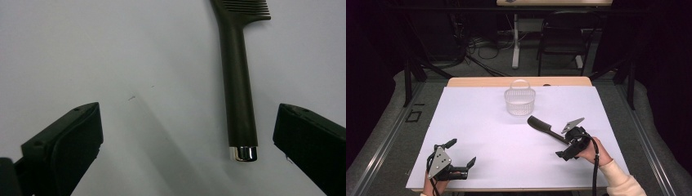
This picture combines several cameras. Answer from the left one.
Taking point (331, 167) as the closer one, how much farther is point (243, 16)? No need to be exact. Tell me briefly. It's 3 in farther away.
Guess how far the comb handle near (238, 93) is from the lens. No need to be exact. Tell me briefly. 5 in.
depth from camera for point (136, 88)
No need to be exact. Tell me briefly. Depth: 6 in.
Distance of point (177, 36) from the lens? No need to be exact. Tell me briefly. Close to 6 in.
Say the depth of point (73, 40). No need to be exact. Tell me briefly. Roughly 6 in.
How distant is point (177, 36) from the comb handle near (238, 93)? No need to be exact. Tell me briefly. Close to 3 in.
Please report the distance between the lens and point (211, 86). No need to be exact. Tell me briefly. Maybe 6 in.
